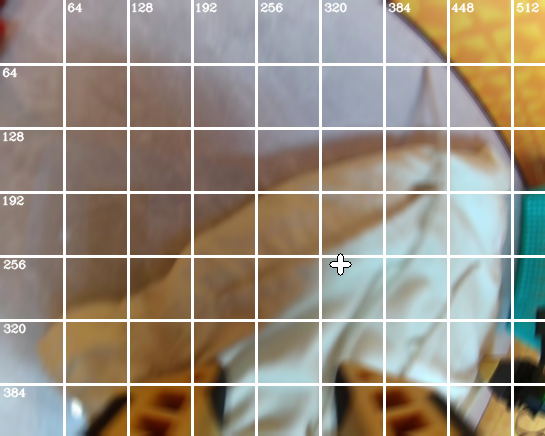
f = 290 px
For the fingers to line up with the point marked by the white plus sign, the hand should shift 0.038 m right.
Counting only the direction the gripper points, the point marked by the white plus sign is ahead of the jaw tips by 0.041 m.
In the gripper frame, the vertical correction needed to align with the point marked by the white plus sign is 0.011 m up.
